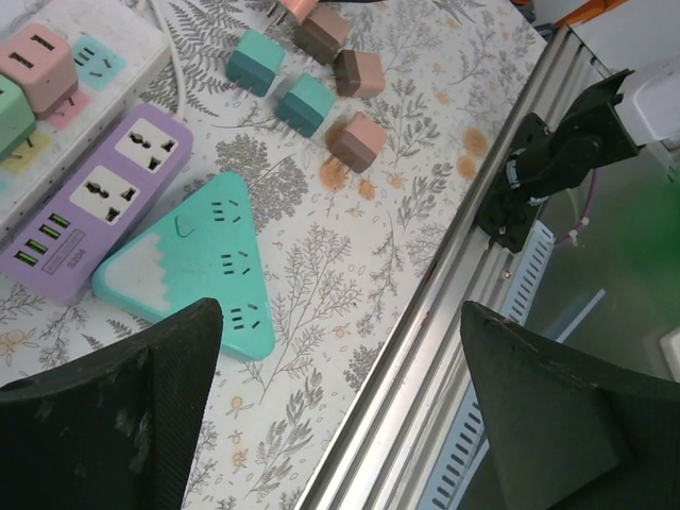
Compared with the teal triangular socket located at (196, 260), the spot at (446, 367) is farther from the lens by 120 mm.
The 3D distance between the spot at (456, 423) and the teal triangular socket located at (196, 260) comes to 297 mm.
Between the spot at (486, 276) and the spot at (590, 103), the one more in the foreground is the spot at (590, 103).
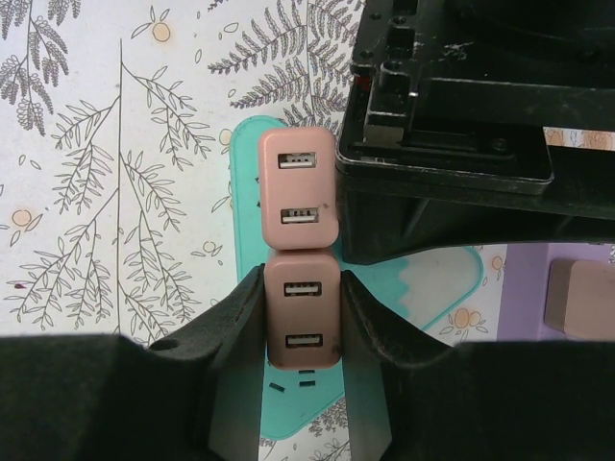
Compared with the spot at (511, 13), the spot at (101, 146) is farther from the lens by 96 mm.
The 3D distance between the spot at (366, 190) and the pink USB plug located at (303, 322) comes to 51 mm.
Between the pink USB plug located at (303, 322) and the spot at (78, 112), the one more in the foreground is the pink USB plug located at (303, 322).
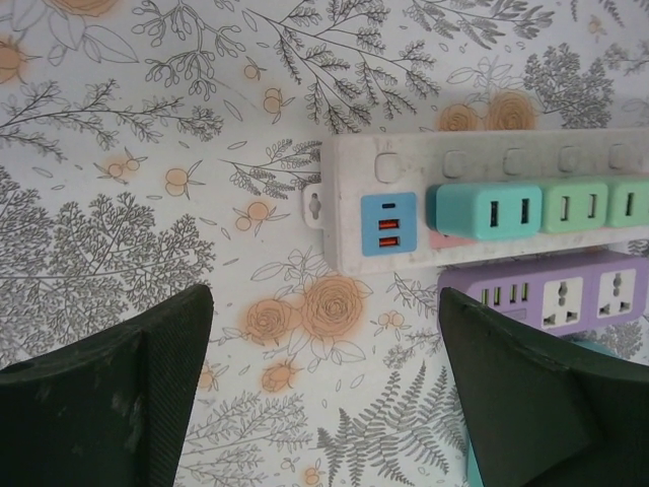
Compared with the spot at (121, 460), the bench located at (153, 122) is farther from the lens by 123 mm.
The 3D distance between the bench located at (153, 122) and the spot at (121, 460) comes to 171 mm.
